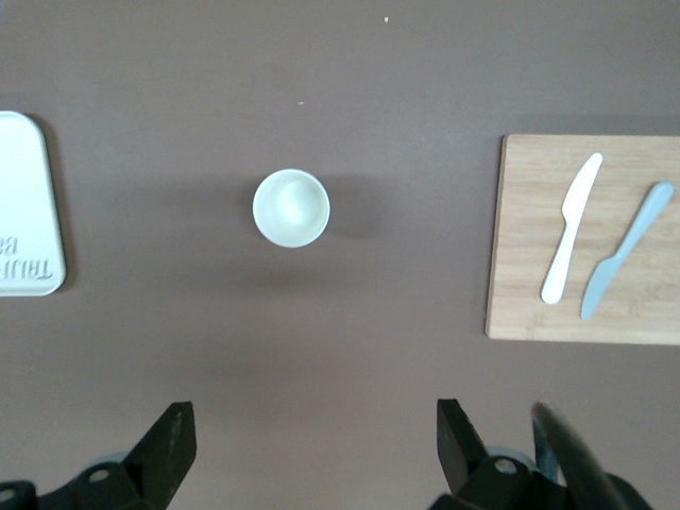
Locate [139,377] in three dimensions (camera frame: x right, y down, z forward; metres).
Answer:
(-0.267, 0.160, 0.538)

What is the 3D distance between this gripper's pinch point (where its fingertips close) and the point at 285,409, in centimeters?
40.5

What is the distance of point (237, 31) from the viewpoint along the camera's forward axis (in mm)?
448

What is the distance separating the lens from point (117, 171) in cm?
48.6

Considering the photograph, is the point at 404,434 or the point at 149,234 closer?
the point at 149,234

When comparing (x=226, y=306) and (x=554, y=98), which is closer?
(x=554, y=98)

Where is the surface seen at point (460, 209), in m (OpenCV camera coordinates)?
(0.137, -0.054, 0.476)

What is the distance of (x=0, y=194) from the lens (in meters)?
0.49

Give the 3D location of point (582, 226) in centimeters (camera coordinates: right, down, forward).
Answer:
(27.1, -3.4, 46.1)

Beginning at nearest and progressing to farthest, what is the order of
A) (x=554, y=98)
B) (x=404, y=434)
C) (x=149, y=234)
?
(x=554, y=98), (x=149, y=234), (x=404, y=434)

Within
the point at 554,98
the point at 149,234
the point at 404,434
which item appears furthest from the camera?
the point at 404,434

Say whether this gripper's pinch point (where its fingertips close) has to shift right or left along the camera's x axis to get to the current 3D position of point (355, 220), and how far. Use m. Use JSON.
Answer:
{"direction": "right", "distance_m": 0.026}

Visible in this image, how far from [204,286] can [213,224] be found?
0.08m

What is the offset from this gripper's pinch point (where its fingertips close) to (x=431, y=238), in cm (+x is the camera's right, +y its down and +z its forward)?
(11.6, -8.1, 32.1)

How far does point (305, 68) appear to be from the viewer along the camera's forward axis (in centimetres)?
45.3

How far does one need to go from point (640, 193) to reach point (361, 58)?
342mm

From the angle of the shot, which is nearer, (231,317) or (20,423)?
(231,317)

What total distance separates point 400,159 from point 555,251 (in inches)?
8.12

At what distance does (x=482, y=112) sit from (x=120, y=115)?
1.355ft

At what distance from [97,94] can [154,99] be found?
68 millimetres

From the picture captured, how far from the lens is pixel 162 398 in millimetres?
543

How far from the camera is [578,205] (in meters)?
0.46

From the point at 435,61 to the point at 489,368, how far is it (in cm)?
36.9

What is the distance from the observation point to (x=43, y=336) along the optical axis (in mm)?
533

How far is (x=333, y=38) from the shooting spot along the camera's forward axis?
0.45m

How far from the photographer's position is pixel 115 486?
9.9cm

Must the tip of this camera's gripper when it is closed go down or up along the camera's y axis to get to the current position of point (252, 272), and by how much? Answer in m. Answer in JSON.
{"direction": "up", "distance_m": 0.040}
